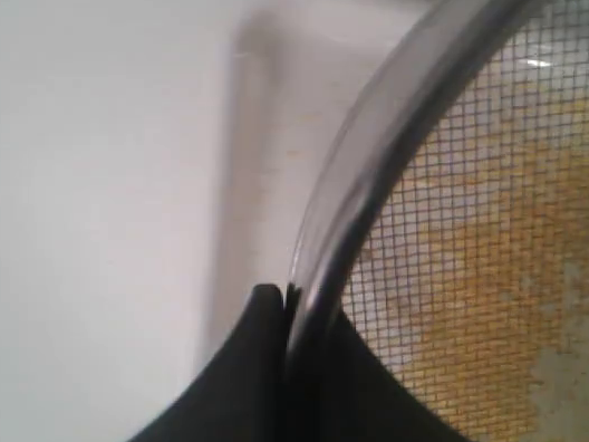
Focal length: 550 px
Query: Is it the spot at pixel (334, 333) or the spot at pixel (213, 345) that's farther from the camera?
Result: spot at pixel (213, 345)
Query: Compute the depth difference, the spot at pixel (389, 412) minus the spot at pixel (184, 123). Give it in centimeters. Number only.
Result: -12.2
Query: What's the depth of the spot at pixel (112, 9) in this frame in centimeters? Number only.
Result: 18.6
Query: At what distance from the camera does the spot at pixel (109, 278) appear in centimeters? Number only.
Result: 20.9
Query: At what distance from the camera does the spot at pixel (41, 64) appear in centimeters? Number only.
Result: 18.9
